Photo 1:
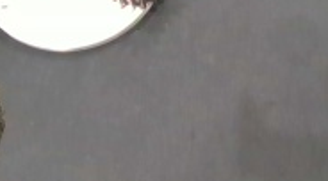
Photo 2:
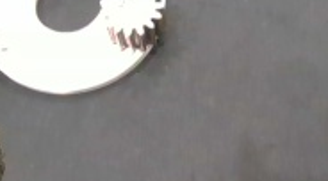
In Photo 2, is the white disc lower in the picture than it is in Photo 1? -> yes
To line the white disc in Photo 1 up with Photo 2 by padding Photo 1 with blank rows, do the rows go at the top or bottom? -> top
